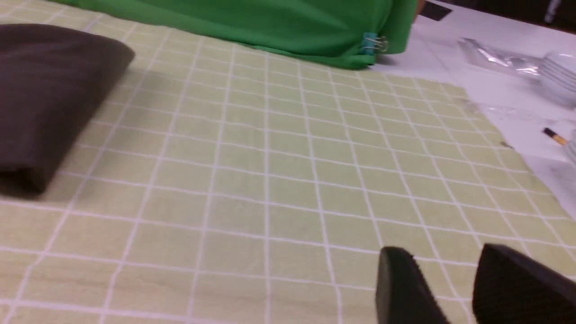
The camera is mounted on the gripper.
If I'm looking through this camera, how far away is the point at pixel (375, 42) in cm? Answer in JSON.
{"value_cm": 63}
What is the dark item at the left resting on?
The pale surface with grid lines
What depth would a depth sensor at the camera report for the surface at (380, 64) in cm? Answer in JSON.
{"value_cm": 68}
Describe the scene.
A pale surface marked with a grid of light lines fills most of the view, with a dark item at the left and a green item along the top edge. Some blurry pale and metallic-looking things sit on a white surface at the upper right. Two dark gripper fingers show at the bottom right.
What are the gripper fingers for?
They are used for grasping and holding objects.
